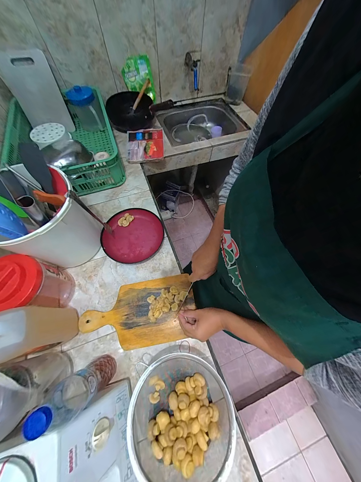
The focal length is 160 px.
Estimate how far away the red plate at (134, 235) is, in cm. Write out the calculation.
Opposite edges: (100, 236), (164, 236)
True span ≈ 23.9 cm
Span in the image = 164 − 100 = 64 px
Depth = focal length × true span ÷ span in the image = 160 × 23.9 ÷ 64 = 59.8 cm
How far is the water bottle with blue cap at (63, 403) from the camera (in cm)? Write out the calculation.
Opposite edges: (23, 436), (115, 360)
True span ≈ 24.9 cm
Span in the image = √((115 − 23)² + (436 − 360)²) = 119 px
Depth = focal length × true span ÷ span in the image = 160 × 24.9 ÷ 119 = 33.5 cm
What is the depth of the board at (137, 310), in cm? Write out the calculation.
Opposite edges: (78, 320), (183, 298)
True span ≈ 32.4 cm
Span in the image = √((183 − 78)² + (320 − 298)²) = 107 px
Depth = focal length × true span ÷ span in the image = 160 × 32.4 ÷ 107 = 48.4 cm
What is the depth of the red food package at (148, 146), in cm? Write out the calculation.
Opposite edges: (127, 145), (163, 145)
True span ≈ 19.0 cm
Span in the image = 163 − 127 = 36 px
Depth = focal length × true span ÷ span in the image = 160 × 19.0 ÷ 36 = 84.4 cm
